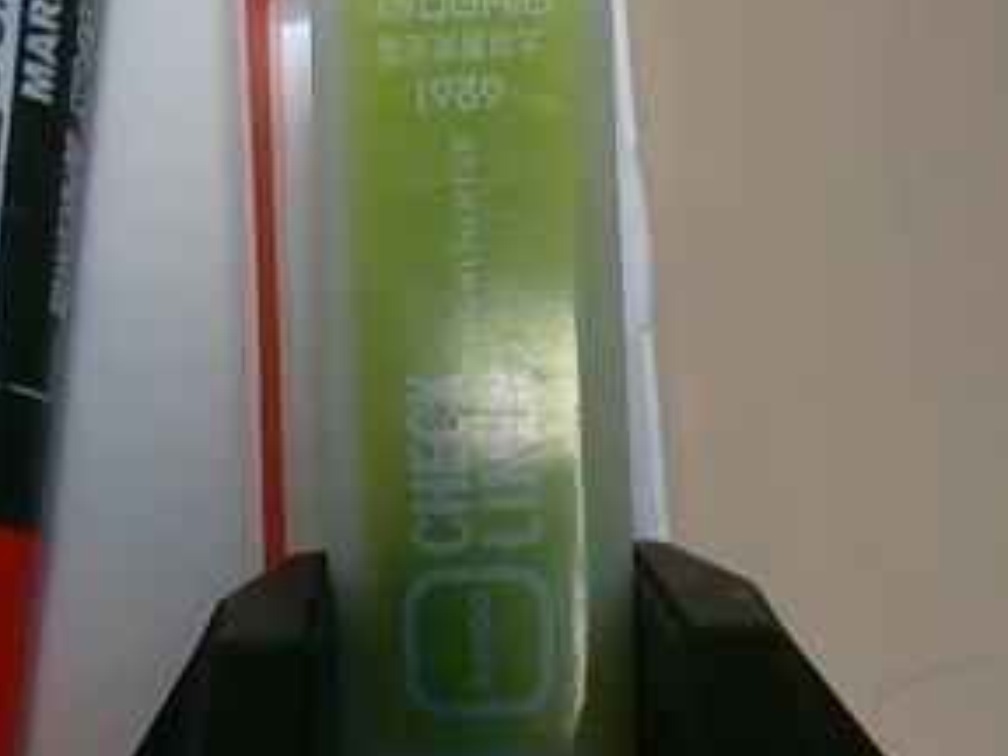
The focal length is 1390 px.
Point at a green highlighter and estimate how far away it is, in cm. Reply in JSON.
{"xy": [474, 348], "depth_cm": 11.4}
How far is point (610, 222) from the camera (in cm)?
11.8
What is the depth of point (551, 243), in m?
0.115
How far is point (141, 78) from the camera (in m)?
0.157
